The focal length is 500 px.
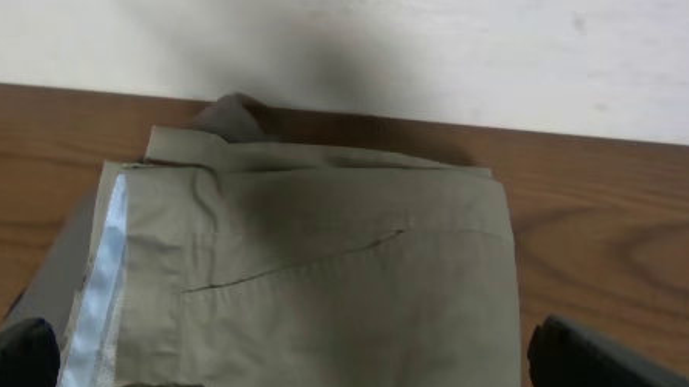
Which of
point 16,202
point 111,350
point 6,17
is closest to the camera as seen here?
point 111,350

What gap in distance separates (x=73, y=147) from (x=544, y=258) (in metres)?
0.416

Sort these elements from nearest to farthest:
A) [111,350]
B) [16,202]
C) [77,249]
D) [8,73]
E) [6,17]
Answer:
1. [111,350]
2. [77,249]
3. [6,17]
4. [16,202]
5. [8,73]

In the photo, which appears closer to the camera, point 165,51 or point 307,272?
point 307,272

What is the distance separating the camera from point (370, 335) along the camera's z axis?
11.90 inches

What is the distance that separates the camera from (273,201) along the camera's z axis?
328mm

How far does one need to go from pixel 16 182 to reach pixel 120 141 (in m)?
0.099

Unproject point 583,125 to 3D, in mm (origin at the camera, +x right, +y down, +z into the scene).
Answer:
(201, -58, 442)

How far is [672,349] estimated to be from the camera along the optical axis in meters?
0.387

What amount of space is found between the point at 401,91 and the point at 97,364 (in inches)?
11.73

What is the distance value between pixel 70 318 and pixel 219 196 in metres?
0.113

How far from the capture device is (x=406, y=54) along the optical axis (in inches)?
14.79

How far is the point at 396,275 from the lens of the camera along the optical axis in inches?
12.48

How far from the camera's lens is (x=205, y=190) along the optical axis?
0.321 metres

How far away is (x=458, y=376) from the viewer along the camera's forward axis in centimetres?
28.6

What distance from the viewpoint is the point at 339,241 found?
1.055 feet

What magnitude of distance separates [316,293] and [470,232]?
0.353 ft

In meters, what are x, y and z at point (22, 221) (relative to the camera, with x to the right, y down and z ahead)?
(-0.277, 0.024, 0.406)

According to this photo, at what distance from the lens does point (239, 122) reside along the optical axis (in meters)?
0.381

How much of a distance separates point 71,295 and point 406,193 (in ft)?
0.710

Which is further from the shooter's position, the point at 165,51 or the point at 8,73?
the point at 8,73

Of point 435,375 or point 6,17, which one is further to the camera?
point 6,17

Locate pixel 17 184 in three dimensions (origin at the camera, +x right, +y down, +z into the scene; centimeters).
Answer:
(-29.2, -0.8, 41.9)
